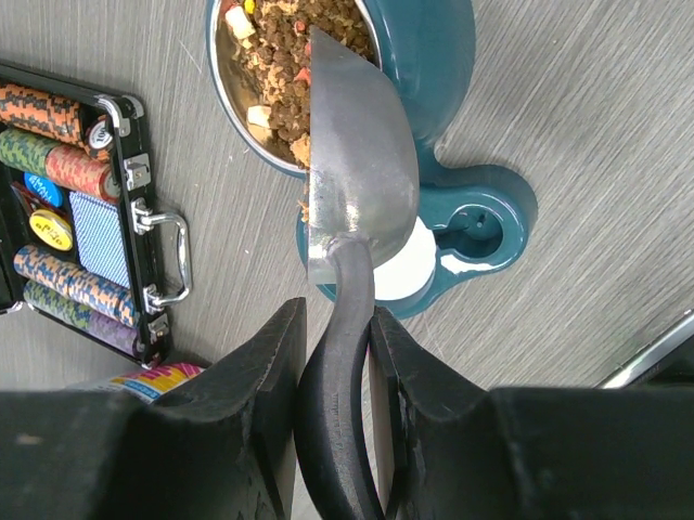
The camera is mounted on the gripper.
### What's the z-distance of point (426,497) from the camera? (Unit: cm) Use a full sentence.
Along the camera's viewing axis, point (426,497) is 6.1 cm out.

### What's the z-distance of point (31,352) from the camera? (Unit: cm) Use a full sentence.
Along the camera's viewing axis, point (31,352) is 73.0 cm out.

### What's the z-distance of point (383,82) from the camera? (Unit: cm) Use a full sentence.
Along the camera's viewing axis, point (383,82) is 17.1 cm out.

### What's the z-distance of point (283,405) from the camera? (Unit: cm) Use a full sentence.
Along the camera's viewing axis, point (283,405) is 9.8 cm out.

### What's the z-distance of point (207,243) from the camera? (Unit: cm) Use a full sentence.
Along the camera's viewing axis, point (207,243) is 44.4 cm out.

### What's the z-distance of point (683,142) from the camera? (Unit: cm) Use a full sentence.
Along the camera's viewing axis, point (683,142) is 25.1 cm out.

